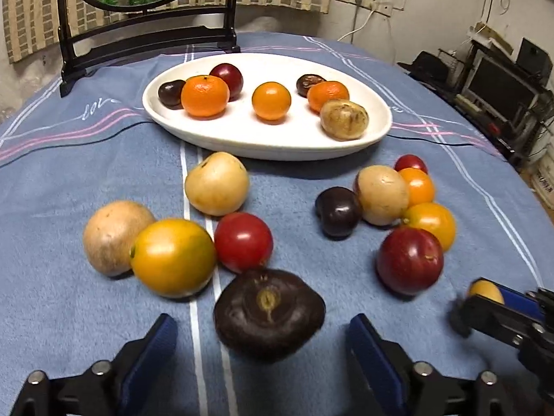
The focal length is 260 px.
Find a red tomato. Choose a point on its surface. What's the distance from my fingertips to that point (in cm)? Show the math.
Where the fingertips would meet: at (261, 313), depth ~ 13.1 cm
Red tomato: at (244, 241), depth ~ 12.1 cm
Ahead = object depth - fingertip depth = 12.1 - 13.1 = -1.0 cm
Right of the fingertips ~ -0.8 cm
Down from the fingertips ~ -3.7 cm
Distance = sqrt(ahead**2 + right**2 + down**2) = sqrt((-1.0)**2 + (-0.8)**2 + (-3.7)**2) = 3.9 cm
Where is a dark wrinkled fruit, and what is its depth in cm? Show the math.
Location: (267, 312)
Edge pixels: (229, 283), (302, 346)
Apparent size = sqrt((302 - 229)**2 + (346 - 283)**2) = 96 px
Actual size ~ 4.2 cm
Distance from the camera = focal length * actual size / apparent size = 260 * 4.2 / 96 = 11.4 cm
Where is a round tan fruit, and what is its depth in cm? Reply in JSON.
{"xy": [112, 229], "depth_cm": 11.4}
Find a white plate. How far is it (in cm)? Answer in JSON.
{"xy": [256, 68], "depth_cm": 29.0}
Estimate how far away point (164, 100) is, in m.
0.213
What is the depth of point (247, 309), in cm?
10.4
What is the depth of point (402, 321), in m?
0.125
